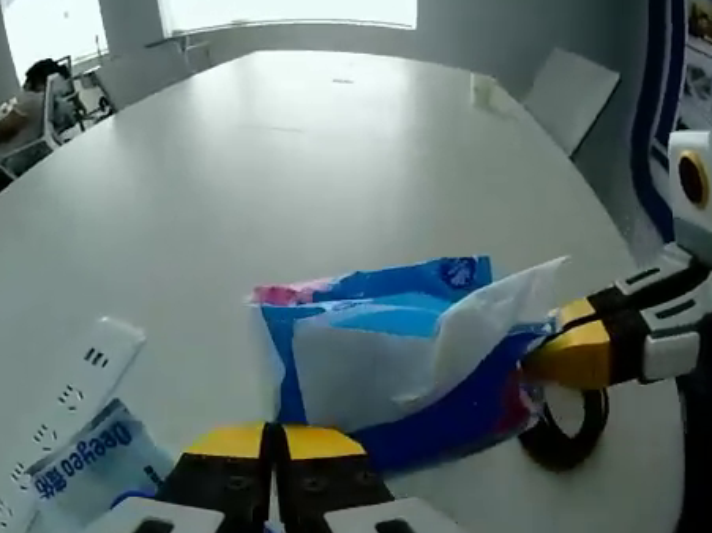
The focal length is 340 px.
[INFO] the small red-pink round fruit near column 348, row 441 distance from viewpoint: not found
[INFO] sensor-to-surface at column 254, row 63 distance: 99.9 centimeters
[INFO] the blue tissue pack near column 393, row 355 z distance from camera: 10.7 centimeters
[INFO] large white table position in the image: column 322, row 166
